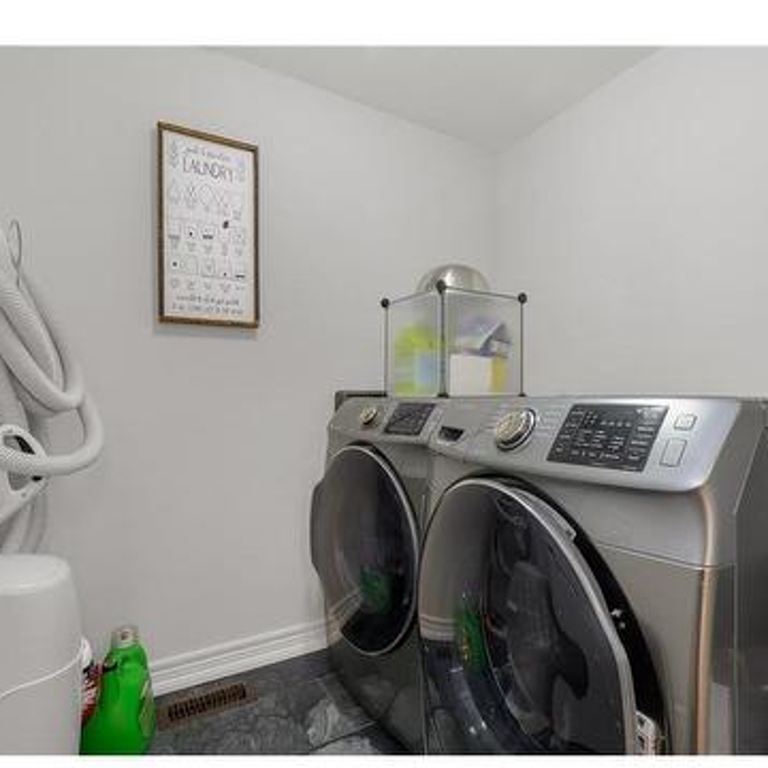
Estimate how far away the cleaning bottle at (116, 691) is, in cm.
125.9
